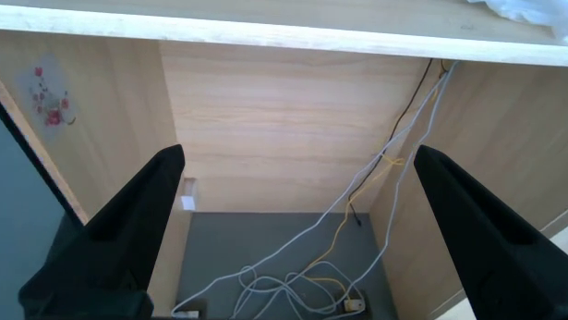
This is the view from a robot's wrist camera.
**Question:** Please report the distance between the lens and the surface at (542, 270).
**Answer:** Approx. 2.9 in

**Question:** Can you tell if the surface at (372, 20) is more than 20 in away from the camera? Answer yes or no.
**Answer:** No

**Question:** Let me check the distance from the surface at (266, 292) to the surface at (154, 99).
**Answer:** Approx. 27.2 in

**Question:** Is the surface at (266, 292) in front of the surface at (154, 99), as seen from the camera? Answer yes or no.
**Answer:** No

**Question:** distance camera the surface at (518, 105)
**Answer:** Approx. 23.3 in

